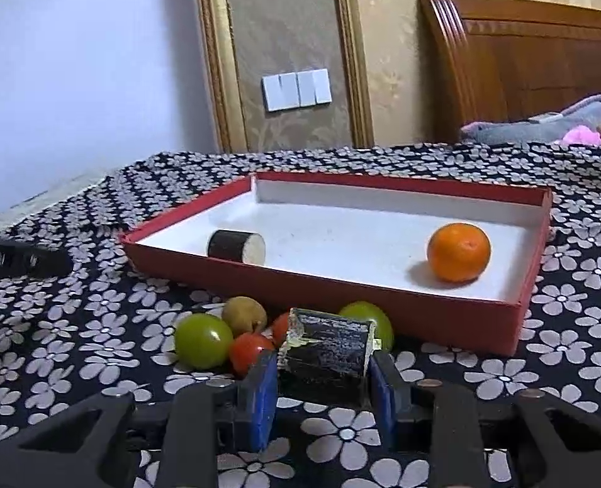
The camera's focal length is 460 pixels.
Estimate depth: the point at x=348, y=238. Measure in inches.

16.0in

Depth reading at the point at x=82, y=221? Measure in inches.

23.9in

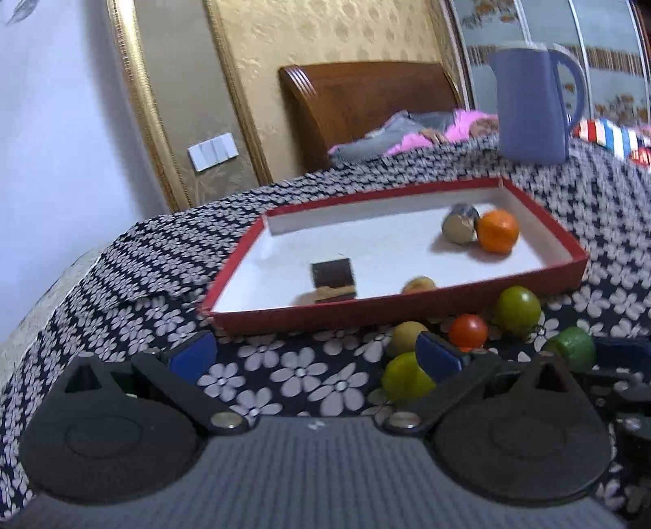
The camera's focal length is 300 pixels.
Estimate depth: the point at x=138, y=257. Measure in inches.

19.7in

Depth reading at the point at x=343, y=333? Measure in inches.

8.7in

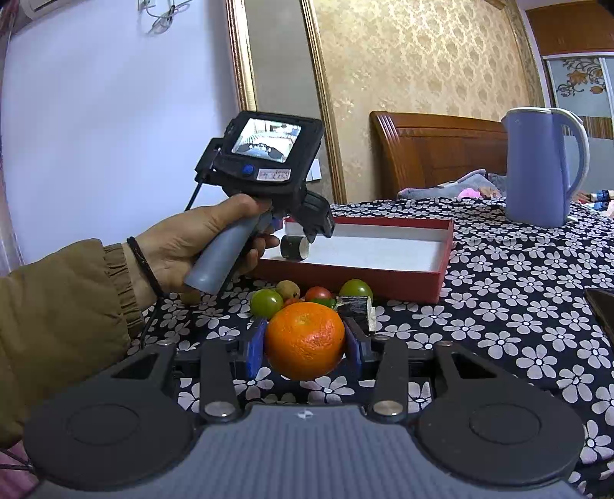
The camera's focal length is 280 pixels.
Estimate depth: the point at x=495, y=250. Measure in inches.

13.2in

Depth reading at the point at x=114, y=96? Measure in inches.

35.6in

